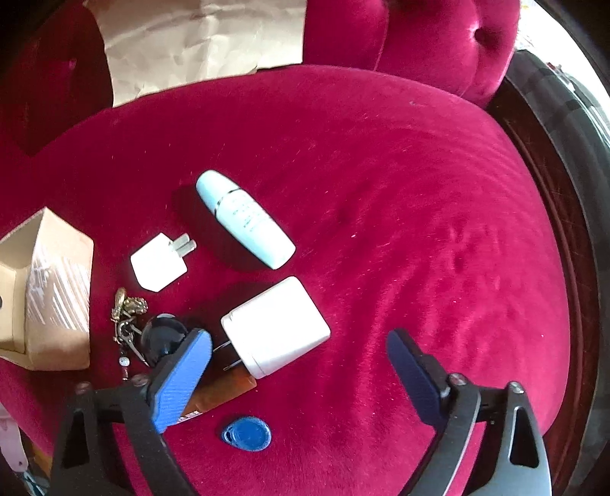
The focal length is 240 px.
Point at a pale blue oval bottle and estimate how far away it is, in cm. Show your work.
Position in the image: (243, 218)
Edges: (230, 232), (258, 204)
Span in the image = √((258 − 230)² + (232 − 204)²) = 40 px
Actual span ≈ 2.6 cm
Depth = focal length × actual span / span in the image = 240 × 2.6 / 40 = 15.6 cm
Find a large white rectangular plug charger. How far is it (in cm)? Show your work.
Position in the image: (278, 324)
Edges: (256, 296), (295, 360)
Span in the image = √((295 − 256)² + (360 − 296)²) = 75 px
Actual span ≈ 4.2 cm
Depth = focal length × actual span / span in the image = 240 × 4.2 / 75 = 13.4 cm
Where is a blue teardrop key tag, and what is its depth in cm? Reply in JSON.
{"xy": [247, 434], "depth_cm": 12.4}
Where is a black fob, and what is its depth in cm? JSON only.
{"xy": [148, 330], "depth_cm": 11.2}
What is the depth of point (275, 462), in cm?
12.2
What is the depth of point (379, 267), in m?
0.16
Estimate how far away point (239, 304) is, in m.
0.15
